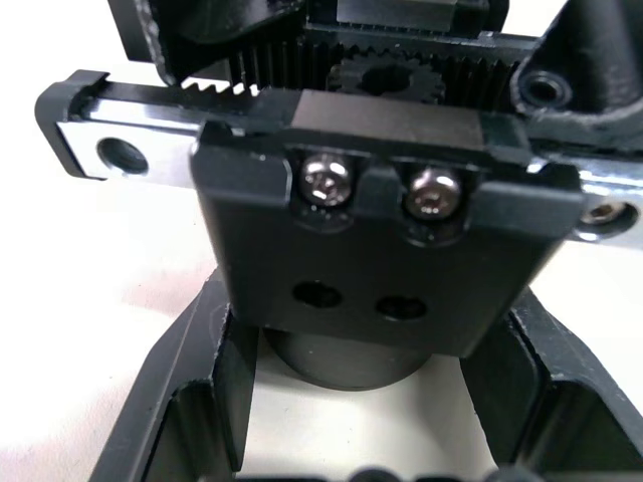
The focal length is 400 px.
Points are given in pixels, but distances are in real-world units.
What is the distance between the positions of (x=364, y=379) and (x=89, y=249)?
8.0 cm

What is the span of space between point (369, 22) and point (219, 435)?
0.233 feet

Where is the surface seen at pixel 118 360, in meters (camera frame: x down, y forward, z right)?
(0.028, 0.090, -0.046)

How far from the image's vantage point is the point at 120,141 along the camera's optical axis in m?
0.056

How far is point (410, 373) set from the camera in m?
0.090

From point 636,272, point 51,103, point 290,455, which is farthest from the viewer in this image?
point 636,272

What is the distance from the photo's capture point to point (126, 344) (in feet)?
0.302

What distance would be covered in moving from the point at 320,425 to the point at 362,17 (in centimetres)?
7.8

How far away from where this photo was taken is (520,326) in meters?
0.064

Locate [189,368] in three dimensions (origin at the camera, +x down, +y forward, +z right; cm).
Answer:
(2.0, 6.1, -2.0)

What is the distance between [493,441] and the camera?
0.070 metres

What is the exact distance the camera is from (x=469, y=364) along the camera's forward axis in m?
0.075

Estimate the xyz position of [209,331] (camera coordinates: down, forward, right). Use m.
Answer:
(0.016, 0.065, -0.018)

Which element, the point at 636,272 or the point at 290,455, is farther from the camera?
the point at 636,272

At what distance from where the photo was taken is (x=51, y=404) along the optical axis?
3.32 inches

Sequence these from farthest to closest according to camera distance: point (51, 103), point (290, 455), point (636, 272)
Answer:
1. point (636, 272)
2. point (290, 455)
3. point (51, 103)

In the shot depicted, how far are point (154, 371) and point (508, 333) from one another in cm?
5.7

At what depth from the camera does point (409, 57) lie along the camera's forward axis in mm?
60

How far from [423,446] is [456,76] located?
72mm

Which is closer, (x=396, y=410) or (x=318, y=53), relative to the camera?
(x=318, y=53)

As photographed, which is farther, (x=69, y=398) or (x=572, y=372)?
(x=69, y=398)

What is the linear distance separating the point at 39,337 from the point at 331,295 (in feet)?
0.261

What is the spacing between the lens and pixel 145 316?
96 millimetres
